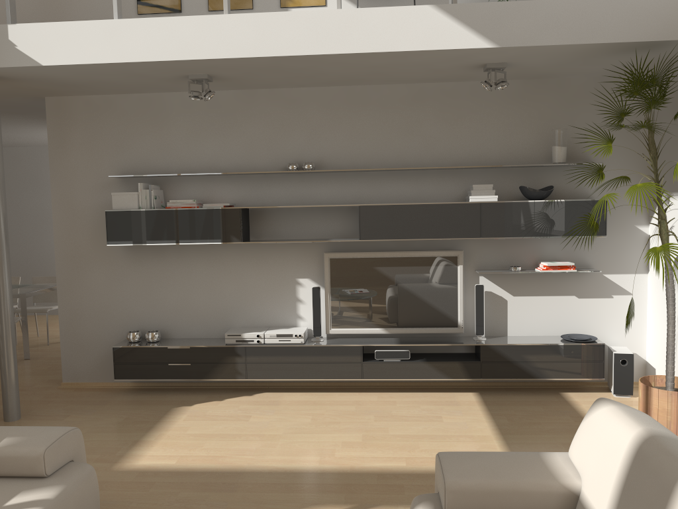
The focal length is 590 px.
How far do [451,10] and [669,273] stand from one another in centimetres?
240

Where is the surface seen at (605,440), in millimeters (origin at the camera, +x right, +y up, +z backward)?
(984, -686, -2167)

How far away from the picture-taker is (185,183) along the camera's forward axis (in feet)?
17.5

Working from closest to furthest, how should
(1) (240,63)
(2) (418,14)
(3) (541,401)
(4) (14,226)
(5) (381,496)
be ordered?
(5) (381,496)
(2) (418,14)
(1) (240,63)
(3) (541,401)
(4) (14,226)

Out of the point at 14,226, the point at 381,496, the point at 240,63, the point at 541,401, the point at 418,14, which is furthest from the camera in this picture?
the point at 14,226

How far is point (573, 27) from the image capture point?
3.95m

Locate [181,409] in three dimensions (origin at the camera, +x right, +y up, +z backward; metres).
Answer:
(-1.30, -1.28, -4.86)

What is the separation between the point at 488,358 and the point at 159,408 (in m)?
2.80

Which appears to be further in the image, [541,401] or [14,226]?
[14,226]

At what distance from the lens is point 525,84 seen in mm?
5057

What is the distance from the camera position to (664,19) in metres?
3.91

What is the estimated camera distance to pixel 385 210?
4932 mm

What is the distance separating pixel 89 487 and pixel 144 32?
300 centimetres

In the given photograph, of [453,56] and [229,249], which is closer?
[453,56]

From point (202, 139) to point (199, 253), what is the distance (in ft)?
3.38

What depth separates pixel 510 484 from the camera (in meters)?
2.28

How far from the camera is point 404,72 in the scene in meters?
4.69

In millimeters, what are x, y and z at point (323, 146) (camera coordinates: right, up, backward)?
(-138, 962, -5219)

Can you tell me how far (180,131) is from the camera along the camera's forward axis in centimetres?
529

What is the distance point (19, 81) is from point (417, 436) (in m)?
4.15

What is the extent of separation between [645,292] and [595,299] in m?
0.43

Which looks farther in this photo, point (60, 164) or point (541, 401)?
point (60, 164)

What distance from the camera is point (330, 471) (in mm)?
3666
